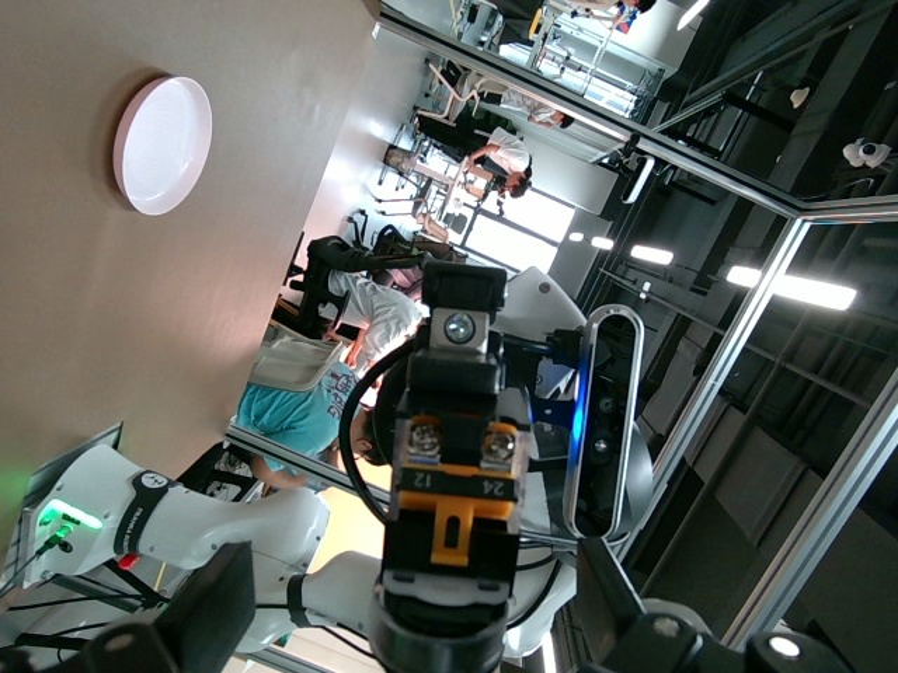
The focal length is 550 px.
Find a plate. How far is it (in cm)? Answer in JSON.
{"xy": [163, 136], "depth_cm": 66.7}
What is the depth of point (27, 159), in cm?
50.9
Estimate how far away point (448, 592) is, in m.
0.164
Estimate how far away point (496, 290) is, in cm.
18.9
